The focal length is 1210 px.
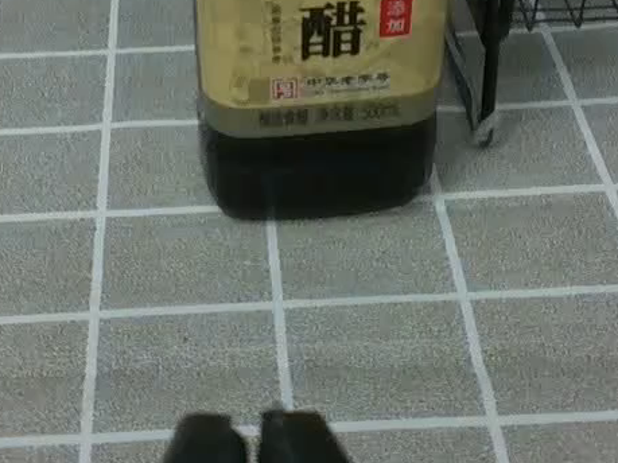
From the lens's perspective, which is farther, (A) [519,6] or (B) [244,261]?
(A) [519,6]

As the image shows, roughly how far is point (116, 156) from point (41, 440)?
107 millimetres

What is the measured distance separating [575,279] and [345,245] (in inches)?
2.45

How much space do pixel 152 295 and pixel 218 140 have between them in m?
0.045

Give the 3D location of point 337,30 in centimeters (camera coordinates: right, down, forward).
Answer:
(0.7, -4.9, 29.4)

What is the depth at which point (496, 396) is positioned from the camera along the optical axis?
11.89 inches

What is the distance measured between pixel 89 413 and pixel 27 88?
0.449ft

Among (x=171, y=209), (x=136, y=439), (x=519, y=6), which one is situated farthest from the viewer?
(x=519, y=6)

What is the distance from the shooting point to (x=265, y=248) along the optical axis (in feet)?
1.104

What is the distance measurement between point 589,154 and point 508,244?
0.167ft

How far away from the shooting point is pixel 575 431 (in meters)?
0.295

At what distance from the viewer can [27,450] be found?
0.281 m

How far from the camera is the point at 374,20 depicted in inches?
11.56

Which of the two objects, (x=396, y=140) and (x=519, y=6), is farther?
(x=519, y=6)

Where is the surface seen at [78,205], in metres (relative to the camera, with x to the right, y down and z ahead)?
(-0.066, -0.008, 0.346)

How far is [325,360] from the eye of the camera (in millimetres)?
307

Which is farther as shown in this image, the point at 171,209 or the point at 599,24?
the point at 599,24

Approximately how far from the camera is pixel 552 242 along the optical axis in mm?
344

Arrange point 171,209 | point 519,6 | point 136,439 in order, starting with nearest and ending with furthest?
point 136,439 → point 171,209 → point 519,6

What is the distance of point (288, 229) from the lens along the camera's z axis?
1.123 feet

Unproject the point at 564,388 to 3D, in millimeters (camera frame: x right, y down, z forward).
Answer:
(62, 38, 305)

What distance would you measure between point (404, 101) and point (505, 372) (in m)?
0.073

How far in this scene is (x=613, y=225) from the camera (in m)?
0.351
